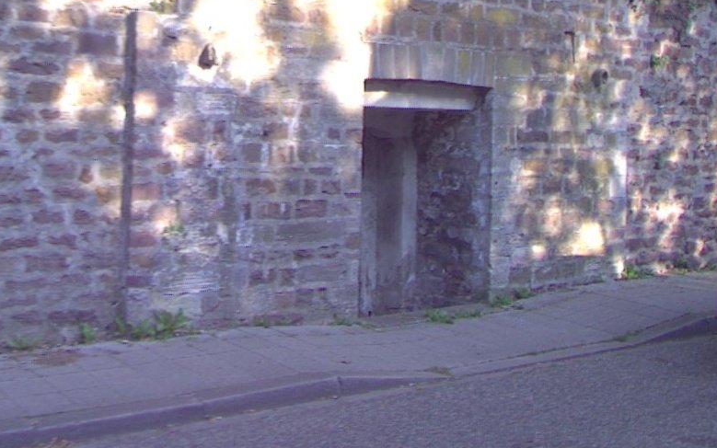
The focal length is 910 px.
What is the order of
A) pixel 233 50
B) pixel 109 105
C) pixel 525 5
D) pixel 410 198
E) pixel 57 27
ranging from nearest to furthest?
1. pixel 57 27
2. pixel 109 105
3. pixel 233 50
4. pixel 525 5
5. pixel 410 198

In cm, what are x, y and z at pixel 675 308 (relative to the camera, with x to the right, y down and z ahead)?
(261, 65, 848)

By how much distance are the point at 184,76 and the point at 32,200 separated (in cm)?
140

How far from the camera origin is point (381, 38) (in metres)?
7.71

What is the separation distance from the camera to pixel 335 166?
749cm

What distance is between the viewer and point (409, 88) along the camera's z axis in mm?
8296

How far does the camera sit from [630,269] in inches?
403

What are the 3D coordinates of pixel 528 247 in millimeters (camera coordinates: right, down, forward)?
(1574, 196, 9228)

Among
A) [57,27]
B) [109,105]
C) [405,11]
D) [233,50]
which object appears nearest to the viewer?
[57,27]

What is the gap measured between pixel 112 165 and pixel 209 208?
2.78 feet

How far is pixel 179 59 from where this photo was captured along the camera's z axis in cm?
634

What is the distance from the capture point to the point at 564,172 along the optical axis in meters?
9.56

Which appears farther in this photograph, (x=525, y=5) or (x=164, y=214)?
(x=525, y=5)

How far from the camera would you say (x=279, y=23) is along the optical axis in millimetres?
6960

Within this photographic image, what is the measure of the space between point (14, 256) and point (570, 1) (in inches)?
242

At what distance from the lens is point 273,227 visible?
7053mm

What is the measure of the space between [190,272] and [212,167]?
0.76m

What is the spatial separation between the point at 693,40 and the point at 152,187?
7081 mm

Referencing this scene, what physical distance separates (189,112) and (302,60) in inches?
45.0

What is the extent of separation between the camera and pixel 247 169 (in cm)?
689

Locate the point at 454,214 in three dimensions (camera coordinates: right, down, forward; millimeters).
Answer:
(881, -102, 9067)

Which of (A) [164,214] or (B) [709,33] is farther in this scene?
(B) [709,33]

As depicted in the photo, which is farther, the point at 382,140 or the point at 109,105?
the point at 382,140
